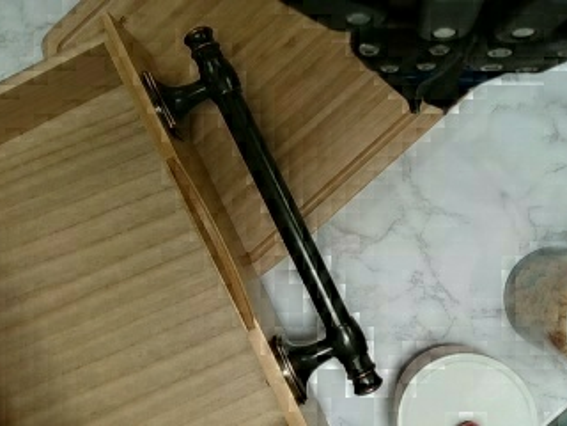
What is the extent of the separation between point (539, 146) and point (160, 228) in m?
0.350

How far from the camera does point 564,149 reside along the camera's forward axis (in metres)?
0.486

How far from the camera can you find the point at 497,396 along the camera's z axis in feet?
1.432

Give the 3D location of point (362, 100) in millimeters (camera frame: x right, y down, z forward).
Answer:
(71, -101, 485)

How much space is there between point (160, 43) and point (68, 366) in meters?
0.297

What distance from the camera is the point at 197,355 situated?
487 mm

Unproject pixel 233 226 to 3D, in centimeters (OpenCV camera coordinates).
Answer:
(-4.4, 1.2, 48.7)

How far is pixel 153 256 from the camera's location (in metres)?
0.491

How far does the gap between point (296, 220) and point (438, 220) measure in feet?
0.486

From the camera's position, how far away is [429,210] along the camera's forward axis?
0.497 meters

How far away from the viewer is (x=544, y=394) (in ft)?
1.602

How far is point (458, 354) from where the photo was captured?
1.428 ft

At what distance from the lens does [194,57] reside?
43.4cm

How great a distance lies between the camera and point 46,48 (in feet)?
1.677

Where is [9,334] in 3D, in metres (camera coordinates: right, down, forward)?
(-0.240, 0.107, 0.499)

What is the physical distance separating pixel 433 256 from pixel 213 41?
26.7 centimetres

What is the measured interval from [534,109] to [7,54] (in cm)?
49.0

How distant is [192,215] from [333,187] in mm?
144
